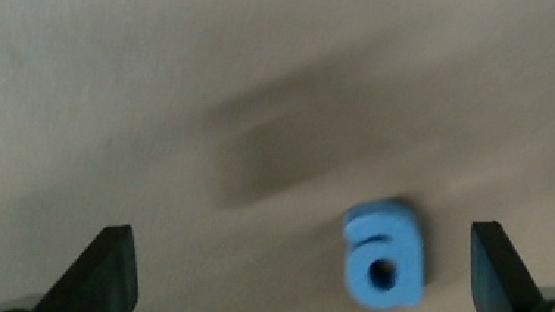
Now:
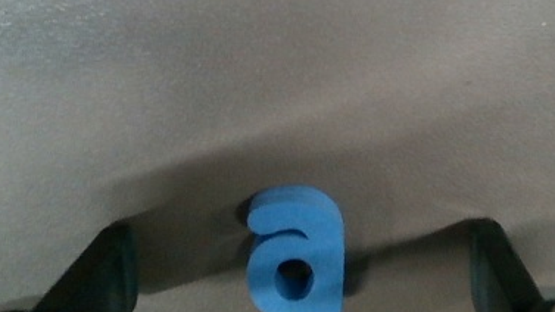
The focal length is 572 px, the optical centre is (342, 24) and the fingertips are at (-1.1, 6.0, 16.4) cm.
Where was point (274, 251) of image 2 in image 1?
[366, 254]
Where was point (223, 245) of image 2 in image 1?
[324, 252]
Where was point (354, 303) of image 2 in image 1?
[432, 290]
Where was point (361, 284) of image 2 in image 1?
[436, 274]
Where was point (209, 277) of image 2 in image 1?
[314, 278]
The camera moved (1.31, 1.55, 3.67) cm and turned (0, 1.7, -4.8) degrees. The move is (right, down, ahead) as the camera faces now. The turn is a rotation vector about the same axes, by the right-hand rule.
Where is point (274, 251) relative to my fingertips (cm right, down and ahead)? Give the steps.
In image 1: (366, 254)
Lens distortion: small
Without the rotation = (366, 254) rotated by (0, -1.7, 4.8) degrees = (330, 254)
Parallax in x = 330 - 274 = 56 px
Pixels from centre = 330 - 342 = -12 px
Depth = (focal length · move right - pixels from centre · move ahead) / parallax = (572 · 1.31 - (-12) · 3.67) / 56 = (749.32 - (-44.04)) / 56 = 793.36 / 56 = 14.2 cm
Right of the camera = (x - centre x) · depth / focal length = (274 - 342) · 14.2 / 572 = -1.7 cm
Down from the camera = (y - centre y) · depth / focal length = (251 - 24) · 14.2 / 572 = 5.6 cm
Offset = (right, down, depth) - fingertips = (-1.7, 5.6, 14.2) - (-1.1, 6.0, 16.4) = (-0.6, -0.4, -2.2) cm
Would the fingertips close on that exact spot? yes
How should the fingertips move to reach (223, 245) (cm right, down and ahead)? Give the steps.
In image 1: (324, 252)
Lens distortion: small
Without the rotation = (324, 252) rotated by (0, -1.7, 4.8) degrees = (288, 249)
Parallax in x = 288 - 223 = 65 px
Pixels from centre = 288 - 342 = -54 px
Depth = (focal length · move right - pixels from centre · move ahead) / parallax = (572 · 1.31 - (-54) · 3.67) / 65 = (749.32 - (-198.18)) / 65 = 947.5 / 65 = 14.6 cm
Right of the camera = (x - centre x) · depth / focal length = (223 - 342) · 14.6 / 572 = -3.0 cm
Down from the camera = (y - centre y) · depth / focal length = (245 - 24) · 14.6 / 572 = 5.6 cm
Offset = (right, down, depth) - fingertips = (-3.0, 5.6, 14.6) - (-1.1, 6.0, 16.4) = (-1.9, -0.4, -1.8) cm
Would the fingertips close on that exact spot? yes
